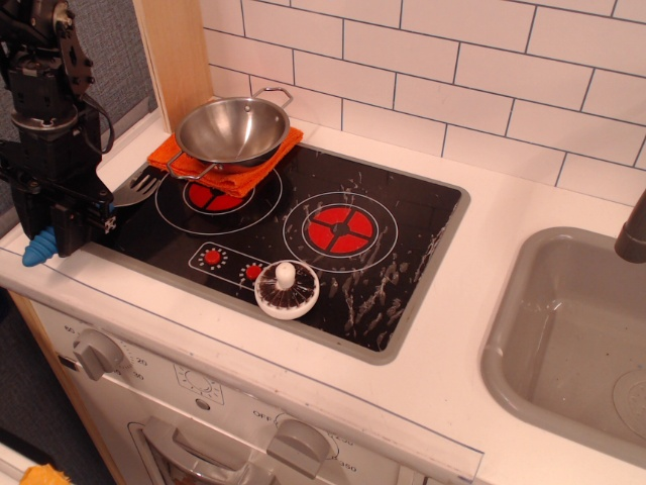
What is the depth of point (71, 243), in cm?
44.0
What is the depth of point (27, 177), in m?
0.44
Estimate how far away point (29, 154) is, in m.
0.41
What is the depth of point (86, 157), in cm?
43.2
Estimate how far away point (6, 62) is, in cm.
37.8
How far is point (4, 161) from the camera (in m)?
0.44
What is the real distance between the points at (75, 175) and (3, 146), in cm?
6.1
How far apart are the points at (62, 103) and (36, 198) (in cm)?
9.1
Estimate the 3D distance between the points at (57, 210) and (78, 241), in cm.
3.8
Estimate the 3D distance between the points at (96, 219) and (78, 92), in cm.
8.6
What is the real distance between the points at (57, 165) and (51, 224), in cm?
8.1
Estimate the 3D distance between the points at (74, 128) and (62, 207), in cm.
5.5
